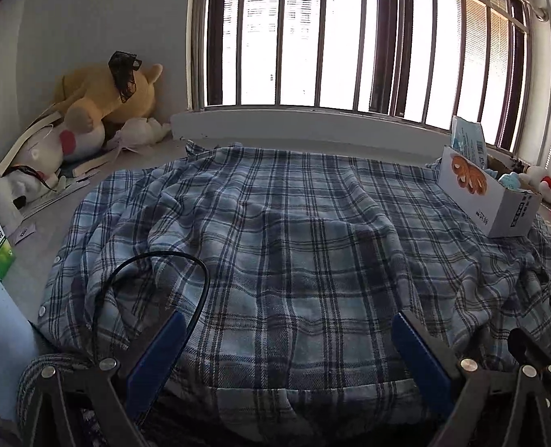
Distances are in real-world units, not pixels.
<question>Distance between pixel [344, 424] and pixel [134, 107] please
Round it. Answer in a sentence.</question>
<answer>It's about 33 inches.</answer>
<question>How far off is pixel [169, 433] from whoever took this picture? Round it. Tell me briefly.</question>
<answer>Somewhere near 5 inches.</answer>
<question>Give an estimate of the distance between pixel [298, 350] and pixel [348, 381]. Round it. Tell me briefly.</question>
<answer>About 2 inches apart.</answer>
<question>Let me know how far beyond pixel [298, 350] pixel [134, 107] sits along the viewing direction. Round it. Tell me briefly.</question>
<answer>Around 17 inches, I think.</answer>
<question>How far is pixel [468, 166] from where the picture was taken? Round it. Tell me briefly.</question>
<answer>About 13 inches.</answer>
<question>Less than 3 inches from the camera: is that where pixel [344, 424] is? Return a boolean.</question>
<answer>false</answer>
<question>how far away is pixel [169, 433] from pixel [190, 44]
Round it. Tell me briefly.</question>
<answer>35 inches or so.</answer>
